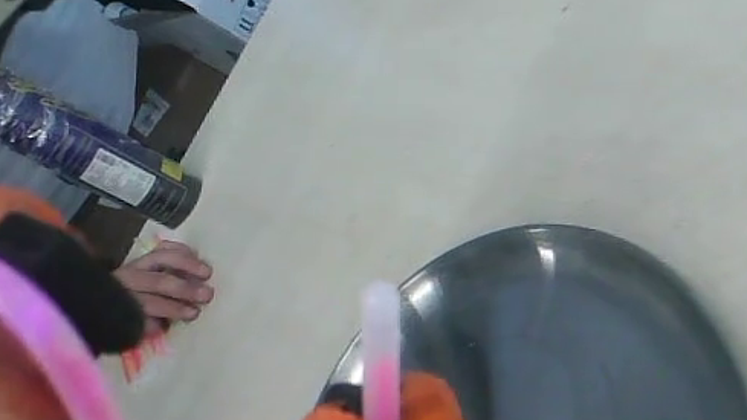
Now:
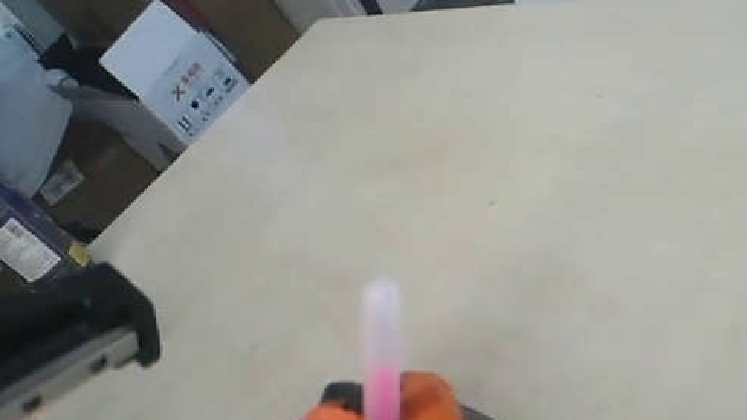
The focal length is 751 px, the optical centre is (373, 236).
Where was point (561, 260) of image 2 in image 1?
[655, 49]
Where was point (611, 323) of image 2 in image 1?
[724, 102]
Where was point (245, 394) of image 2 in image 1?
[353, 266]
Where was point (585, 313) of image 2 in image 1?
[692, 99]
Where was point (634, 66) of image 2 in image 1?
out of view
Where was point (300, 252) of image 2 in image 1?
[377, 116]
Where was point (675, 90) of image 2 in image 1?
out of view
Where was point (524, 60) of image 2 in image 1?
out of view
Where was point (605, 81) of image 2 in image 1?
out of view
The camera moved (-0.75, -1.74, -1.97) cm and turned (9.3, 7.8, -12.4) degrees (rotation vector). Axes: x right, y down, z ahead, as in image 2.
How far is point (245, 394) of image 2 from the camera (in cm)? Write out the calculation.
Match in image 1: (353, 266)
Lens distortion: small
Without the rotation = (353, 266) rotated by (-9.3, -7.8, 12.4) degrees = (229, 374)
Disparity in y = 374 − 394 = -20 px
Pixels from centre = 374 − 236 = 138 px
Depth = (focal length × move down − pixels from centre × move ahead) ÷ disparity = (751 × (-1.74) − 138 × (-1.97)) ÷ (-20) = (-1306.74 − (-271.86)) ÷ (-20) = -1034.88 ÷ (-20) = 51.7 cm
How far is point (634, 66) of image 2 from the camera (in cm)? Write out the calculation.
Match in image 1: out of view, so can't triangulate
Estimated depth ≈ 53.4 cm
